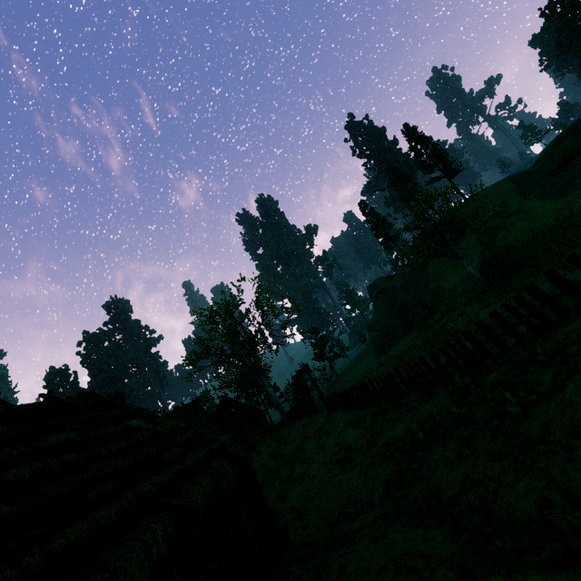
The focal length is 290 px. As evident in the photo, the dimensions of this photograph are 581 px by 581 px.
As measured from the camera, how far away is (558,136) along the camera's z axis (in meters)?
32.7

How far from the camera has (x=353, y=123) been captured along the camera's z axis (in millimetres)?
75812

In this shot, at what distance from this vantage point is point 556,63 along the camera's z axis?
2805 inches

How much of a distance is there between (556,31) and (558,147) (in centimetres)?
3493

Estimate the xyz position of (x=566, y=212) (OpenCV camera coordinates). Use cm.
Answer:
(2675, -751, 2811)

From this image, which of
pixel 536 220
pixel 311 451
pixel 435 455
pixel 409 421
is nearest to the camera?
pixel 435 455

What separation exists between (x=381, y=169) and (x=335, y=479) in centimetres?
7525

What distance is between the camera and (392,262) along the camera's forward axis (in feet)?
230

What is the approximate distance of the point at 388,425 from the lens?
473 inches

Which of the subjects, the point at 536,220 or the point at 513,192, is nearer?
the point at 536,220

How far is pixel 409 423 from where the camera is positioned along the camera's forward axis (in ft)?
36.2

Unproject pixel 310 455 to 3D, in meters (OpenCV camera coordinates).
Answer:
(1.12, 9.46, 16.69)

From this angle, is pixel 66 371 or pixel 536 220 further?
pixel 66 371

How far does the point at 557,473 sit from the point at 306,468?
40.5ft

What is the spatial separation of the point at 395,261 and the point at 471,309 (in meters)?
47.7

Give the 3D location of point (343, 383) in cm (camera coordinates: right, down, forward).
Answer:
(844, 1479, 4619)

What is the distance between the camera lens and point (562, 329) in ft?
24.4

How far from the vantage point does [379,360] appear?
37531 millimetres

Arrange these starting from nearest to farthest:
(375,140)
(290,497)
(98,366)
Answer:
(290,497) → (375,140) → (98,366)

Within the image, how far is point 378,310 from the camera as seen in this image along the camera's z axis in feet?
179

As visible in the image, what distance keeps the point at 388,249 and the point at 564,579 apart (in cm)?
5945

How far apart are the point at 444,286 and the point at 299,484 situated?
113 feet

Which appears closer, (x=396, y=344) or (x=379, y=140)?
(x=396, y=344)
